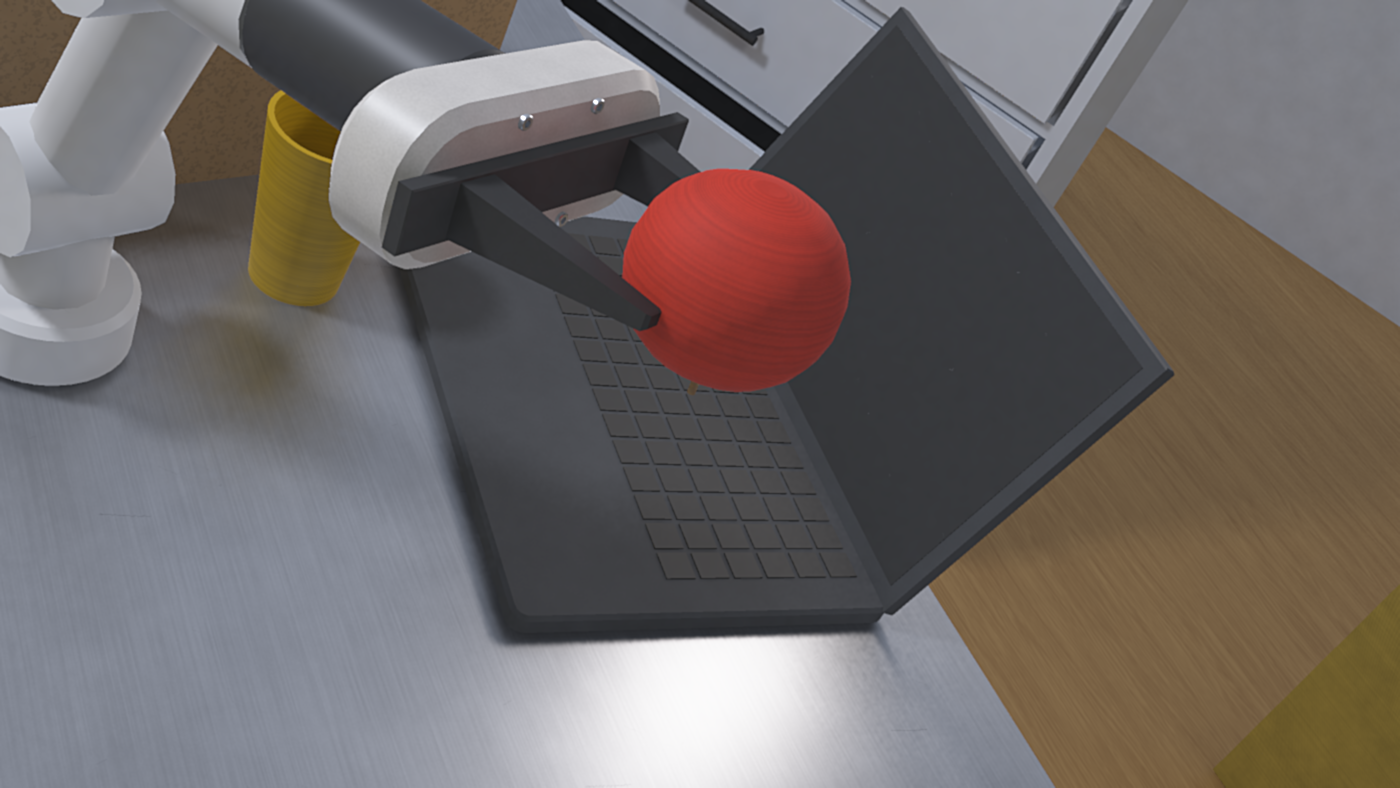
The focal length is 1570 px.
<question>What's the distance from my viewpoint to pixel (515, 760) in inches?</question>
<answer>25.9 in</answer>
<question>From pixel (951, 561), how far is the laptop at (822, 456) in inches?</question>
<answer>4.2 in</answer>
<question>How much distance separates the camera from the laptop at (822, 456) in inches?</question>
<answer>33.8 in</answer>
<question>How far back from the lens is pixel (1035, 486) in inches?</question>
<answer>29.9 in</answer>
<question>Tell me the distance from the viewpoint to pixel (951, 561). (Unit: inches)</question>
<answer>30.8 in</answer>
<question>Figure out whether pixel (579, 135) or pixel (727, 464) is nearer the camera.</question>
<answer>pixel (579, 135)</answer>
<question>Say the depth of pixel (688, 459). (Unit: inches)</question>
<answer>32.4 in</answer>
